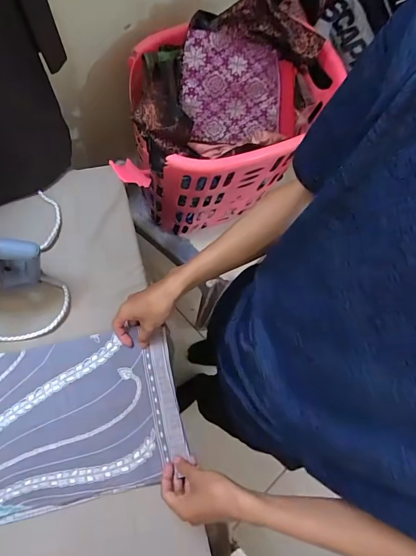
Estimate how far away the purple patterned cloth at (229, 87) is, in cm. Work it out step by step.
Edge pixels: (225, 27), (225, 144)
Real size ≈ 23.9 cm
Size in pixels = 144 − 27 = 117 px
Focal length ≈ 360 px
Depth = focal length × real size / size in pixels = 360 × 23.9 / 117 = 73.5 cm
